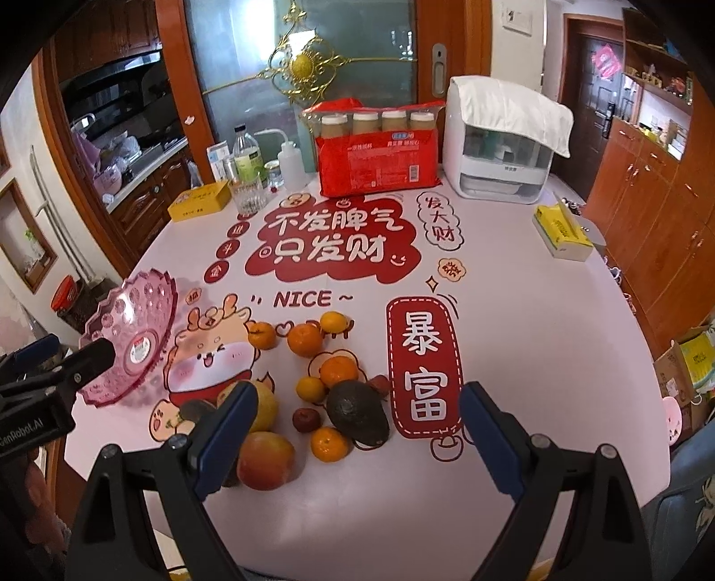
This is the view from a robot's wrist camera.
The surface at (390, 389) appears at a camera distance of 0.327 meters.
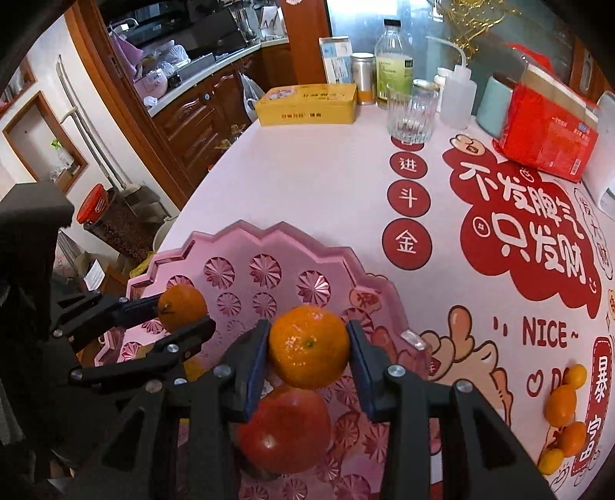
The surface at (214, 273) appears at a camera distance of 0.194 meters.
